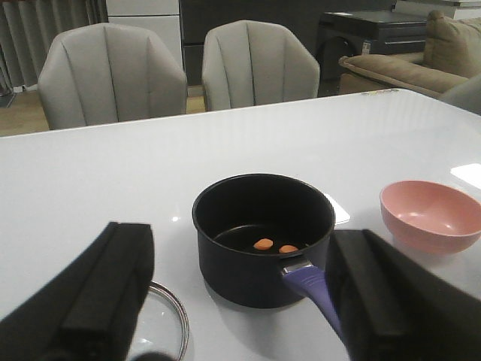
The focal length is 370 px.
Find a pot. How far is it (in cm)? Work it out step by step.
Position in the image: (243, 210)
Edge pixels: (261, 174), (268, 308)
Apparent span = sqrt((268 - 261)**2 + (308 - 174)**2) = 134 px
Real span ~ 17.3 cm
Depth = focal length * real span / apparent span = 370 * 17.3 / 134 = 47.8 cm
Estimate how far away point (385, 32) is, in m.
2.00
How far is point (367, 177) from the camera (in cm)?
68.4
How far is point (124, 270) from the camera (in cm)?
8.9
